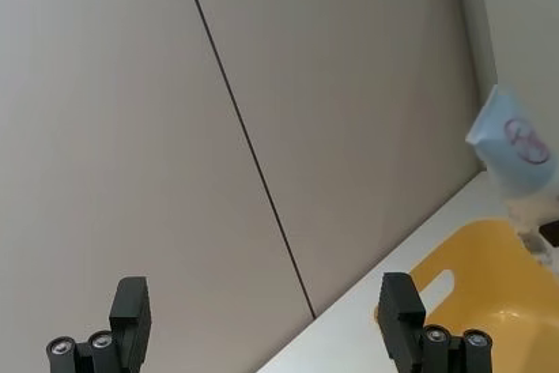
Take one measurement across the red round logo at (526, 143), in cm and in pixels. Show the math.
Actual span: about 3.6 cm
Edges: (507, 120), (542, 162)
Apparent span = sqrt((542 - 507)^2 + (162 - 120)^2) = 55 px
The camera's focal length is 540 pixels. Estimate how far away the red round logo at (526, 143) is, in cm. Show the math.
Distance = focal length * actual span / apparent span = 540 * 3.6 / 55 = 35.3 cm
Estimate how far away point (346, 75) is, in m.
0.667
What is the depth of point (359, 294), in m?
0.709
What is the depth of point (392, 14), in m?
0.698
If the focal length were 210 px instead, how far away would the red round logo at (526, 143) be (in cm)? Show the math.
Distance = focal length * actual span / apparent span = 210 * 3.6 / 55 = 13.7 cm
